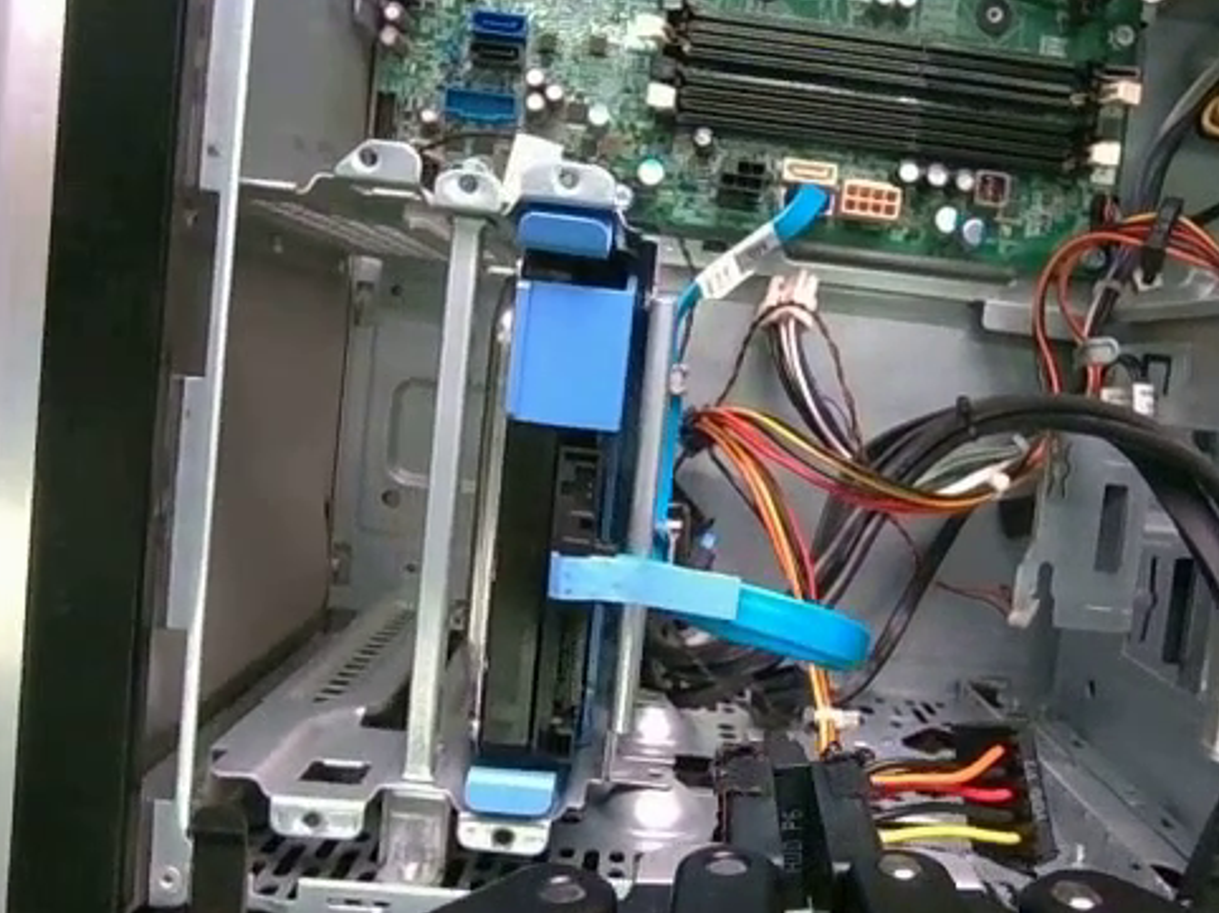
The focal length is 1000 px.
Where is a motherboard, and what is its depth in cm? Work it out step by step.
Location: (739, 6)
Edges: (378, 41), (1136, 41)
Apparent size = 1136 - 378 = 758 px
Physical size: about 24.6 cm
Distance from the camera = focal length * physical size / apparent size = 1000 * 24.6 / 758 = 32.5 cm
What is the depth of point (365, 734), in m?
0.22
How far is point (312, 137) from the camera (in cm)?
26.5
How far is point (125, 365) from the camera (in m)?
0.17
